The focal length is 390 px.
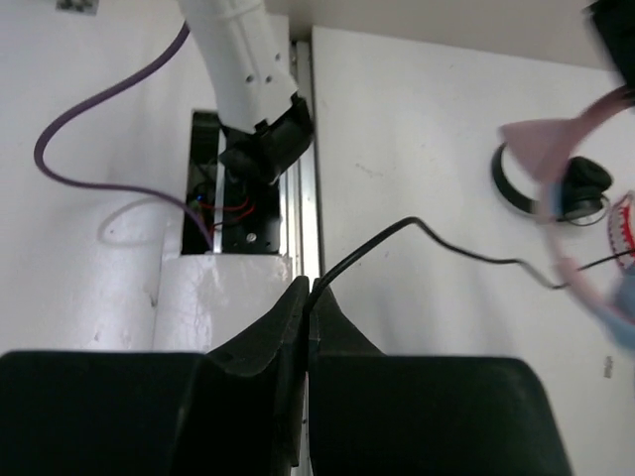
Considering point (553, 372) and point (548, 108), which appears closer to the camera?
point (553, 372)

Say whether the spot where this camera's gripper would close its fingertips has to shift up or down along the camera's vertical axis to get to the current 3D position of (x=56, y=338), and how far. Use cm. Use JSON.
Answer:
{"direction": "down", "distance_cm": 8.6}

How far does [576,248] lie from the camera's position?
22.75 inches

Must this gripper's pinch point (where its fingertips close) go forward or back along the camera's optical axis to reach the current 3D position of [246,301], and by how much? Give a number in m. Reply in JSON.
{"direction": "forward", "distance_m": 0.291}

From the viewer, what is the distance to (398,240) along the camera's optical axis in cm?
51.7

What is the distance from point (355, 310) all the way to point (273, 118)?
0.246 metres

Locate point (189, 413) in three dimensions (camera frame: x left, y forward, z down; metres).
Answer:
(0.011, 0.030, 0.014)

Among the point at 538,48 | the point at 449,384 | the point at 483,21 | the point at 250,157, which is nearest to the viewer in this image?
the point at 449,384

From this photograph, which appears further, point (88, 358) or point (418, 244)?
point (418, 244)

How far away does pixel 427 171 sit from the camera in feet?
1.862

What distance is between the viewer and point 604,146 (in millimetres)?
672

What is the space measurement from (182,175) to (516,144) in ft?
1.237

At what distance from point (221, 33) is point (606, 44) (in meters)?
0.237

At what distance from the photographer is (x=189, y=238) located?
17.98 inches

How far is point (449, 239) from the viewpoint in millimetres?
535

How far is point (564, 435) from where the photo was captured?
0.470 metres

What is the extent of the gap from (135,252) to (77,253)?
0.194 feet

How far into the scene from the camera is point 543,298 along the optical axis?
533mm

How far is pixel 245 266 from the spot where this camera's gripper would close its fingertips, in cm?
31.7

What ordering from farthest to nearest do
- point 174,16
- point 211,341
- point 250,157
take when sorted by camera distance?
point 174,16, point 211,341, point 250,157

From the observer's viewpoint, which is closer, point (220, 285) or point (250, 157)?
point (250, 157)

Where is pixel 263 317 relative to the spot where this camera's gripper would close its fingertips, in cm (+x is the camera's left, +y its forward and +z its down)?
(1.0, -4.9, 0.2)

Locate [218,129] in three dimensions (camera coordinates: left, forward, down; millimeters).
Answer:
(143, 516, -141)

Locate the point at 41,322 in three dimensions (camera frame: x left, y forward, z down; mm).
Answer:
(291, 393, 89)

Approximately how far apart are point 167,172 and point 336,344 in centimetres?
45.5

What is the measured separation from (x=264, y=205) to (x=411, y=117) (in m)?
0.279

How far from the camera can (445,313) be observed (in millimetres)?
494
